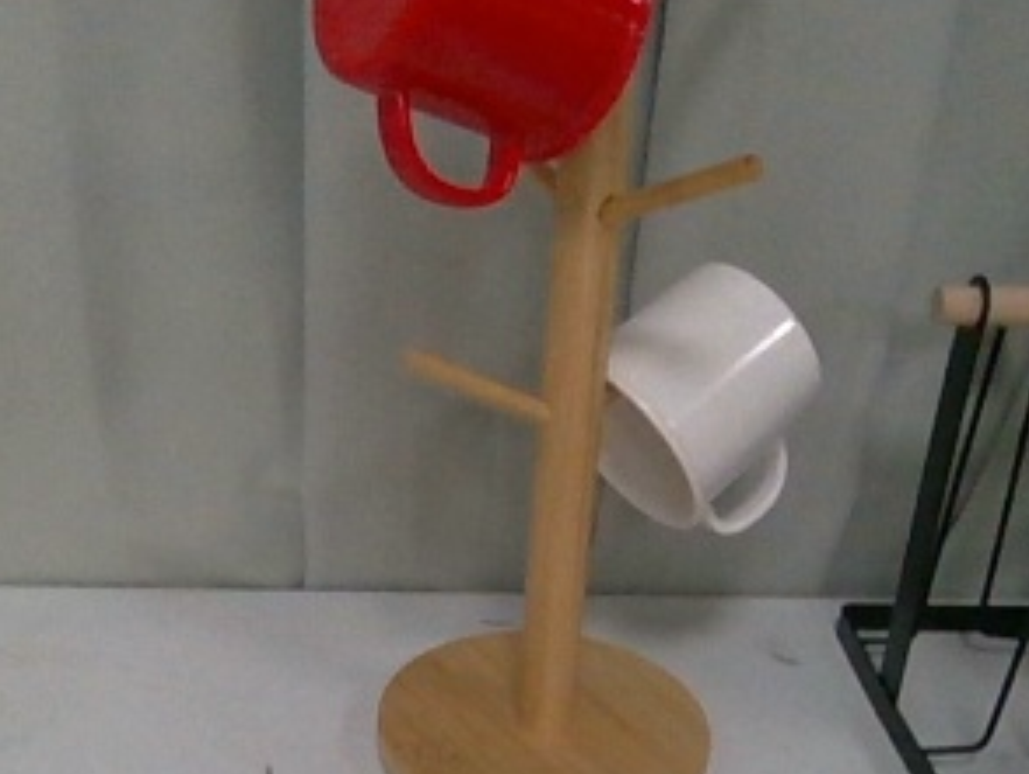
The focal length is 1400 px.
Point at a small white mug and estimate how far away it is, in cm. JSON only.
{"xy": [715, 369], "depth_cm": 46.6}
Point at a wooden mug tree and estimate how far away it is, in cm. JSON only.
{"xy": [537, 733], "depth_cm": 52.7}
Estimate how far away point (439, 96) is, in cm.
37.6
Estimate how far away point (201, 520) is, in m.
0.609
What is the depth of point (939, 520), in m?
0.539
